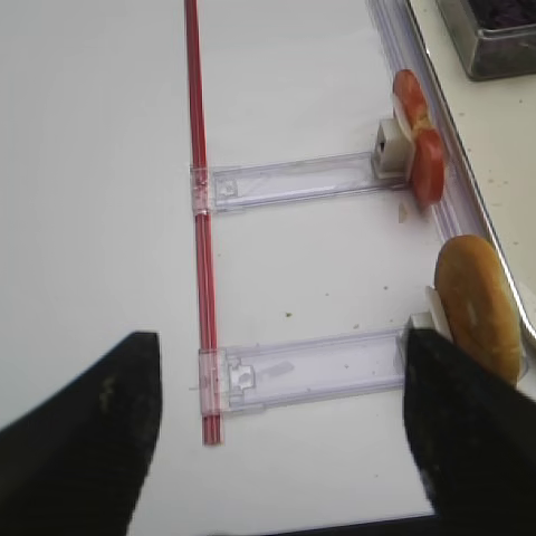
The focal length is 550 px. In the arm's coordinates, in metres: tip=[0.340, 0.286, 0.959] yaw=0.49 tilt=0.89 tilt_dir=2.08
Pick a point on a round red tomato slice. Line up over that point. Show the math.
Round red tomato slice: pixel (405, 86)
Going straight down, the gripper lands at: (291, 479)
Gap right in the picture ≈ 0.080 m
Gap up in the picture ≈ 0.229 m
Picture right, in the arm's axes = (cos(yaw), sin(yaw)) = (cos(0.49), sin(0.49)) = (0.882, 0.471)
Picture up, in the arm's axes = (-sin(yaw), cos(yaw)) = (-0.471, 0.882)
Move = gap right * picture right + gap up * picture up = 0.080 * (0.882, 0.471) + 0.229 * (-0.471, 0.882) = (-0.037, 0.240) m
New position = tip + move = (0.340, 0.286) + (-0.037, 0.240) = (0.303, 0.526) m
Distance to move = sqrt((-0.037)^2 + 0.240^2) = 0.243 m
Lined up before the move (within 0.02 m)? 0.243 >= 0.02, so no
